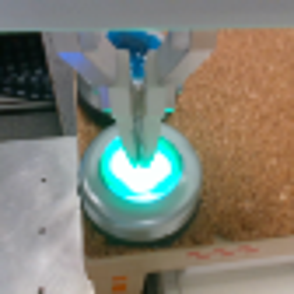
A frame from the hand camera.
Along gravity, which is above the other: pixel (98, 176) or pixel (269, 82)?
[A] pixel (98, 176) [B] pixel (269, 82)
A
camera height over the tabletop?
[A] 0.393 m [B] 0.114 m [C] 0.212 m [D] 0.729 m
C
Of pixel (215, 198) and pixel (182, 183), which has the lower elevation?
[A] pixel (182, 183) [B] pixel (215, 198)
B
